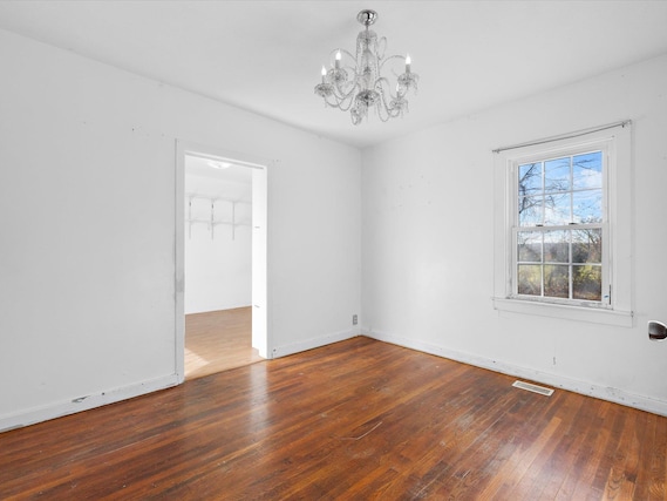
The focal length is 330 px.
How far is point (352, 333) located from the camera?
15.6 feet

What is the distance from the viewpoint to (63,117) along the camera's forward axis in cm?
264

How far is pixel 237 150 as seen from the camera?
3.62 metres

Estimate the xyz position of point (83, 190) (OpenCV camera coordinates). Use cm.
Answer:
(-195, -47, 272)

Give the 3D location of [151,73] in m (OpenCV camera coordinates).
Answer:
(-1.55, -1.52, 2.95)

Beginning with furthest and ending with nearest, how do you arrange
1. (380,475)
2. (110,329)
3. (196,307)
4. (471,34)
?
1. (196,307)
2. (110,329)
3. (471,34)
4. (380,475)

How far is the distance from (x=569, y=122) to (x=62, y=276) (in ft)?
14.4

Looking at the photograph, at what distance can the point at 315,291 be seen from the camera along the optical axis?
14.2ft

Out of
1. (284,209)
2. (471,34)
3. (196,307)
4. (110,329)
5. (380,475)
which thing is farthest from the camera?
(196,307)

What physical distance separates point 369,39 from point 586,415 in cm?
313

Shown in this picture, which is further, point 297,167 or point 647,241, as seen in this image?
point 297,167

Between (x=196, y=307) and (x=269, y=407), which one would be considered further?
(x=196, y=307)

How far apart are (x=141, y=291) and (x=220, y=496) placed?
192 centimetres

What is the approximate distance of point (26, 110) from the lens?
8.22ft

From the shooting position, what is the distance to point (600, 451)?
6.56ft

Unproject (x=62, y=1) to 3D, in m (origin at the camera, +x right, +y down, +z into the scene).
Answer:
(-1.66, -1.52, 2.13)

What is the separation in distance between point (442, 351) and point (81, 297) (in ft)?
11.5

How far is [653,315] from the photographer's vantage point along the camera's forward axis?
2.47 metres

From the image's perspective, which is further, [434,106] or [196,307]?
[196,307]

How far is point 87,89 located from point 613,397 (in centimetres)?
490

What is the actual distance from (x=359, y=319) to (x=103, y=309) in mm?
3077

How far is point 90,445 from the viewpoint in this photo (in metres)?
2.22

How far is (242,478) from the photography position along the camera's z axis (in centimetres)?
185
